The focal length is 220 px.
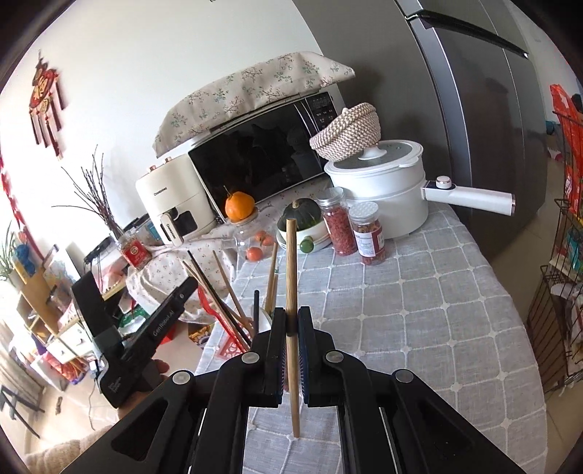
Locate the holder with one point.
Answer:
(230, 352)

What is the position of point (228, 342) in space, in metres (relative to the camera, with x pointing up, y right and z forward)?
(-0.124, -0.092, 0.296)

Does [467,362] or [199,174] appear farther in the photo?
[199,174]

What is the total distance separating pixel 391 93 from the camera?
0.49 meters

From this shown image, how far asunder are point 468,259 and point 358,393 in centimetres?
41.8

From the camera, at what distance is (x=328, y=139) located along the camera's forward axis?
416mm

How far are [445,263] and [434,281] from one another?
49 mm

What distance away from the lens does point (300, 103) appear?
1.710 ft

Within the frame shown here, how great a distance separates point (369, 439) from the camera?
4.0 centimetres

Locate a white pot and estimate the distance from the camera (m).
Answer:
(379, 190), 0.394 m

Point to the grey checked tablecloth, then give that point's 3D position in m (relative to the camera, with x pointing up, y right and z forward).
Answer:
(419, 328), at (-0.110, 0.193, 0.292)

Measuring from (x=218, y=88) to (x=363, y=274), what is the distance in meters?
0.59

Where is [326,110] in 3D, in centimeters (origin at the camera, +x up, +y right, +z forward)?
(42.1, 9.7, 54.5)

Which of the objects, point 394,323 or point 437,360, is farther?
point 394,323

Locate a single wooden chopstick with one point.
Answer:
[290, 263]

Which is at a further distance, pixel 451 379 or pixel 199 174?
pixel 199 174

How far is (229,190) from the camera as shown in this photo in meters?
0.62

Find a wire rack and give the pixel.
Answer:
(558, 292)

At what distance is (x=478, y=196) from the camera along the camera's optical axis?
302mm

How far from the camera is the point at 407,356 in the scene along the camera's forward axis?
0.27 meters

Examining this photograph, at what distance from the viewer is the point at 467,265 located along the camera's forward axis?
1.065 ft

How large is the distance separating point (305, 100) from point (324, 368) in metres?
0.66
